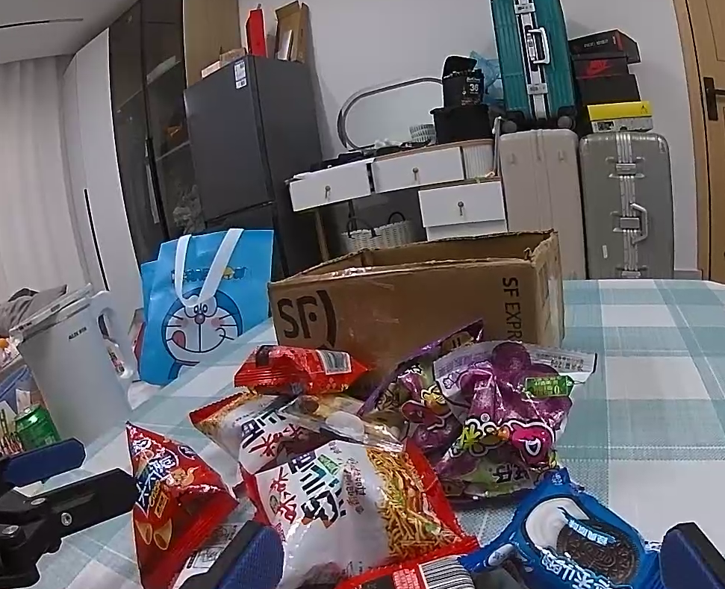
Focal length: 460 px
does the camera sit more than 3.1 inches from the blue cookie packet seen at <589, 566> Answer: Yes.
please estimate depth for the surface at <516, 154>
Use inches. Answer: 74.2
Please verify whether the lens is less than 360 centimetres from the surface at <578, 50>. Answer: Yes.
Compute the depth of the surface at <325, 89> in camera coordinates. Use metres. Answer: 2.738
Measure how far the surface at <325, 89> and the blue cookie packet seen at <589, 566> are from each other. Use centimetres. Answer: 298.9
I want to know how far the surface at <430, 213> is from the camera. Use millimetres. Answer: 2165
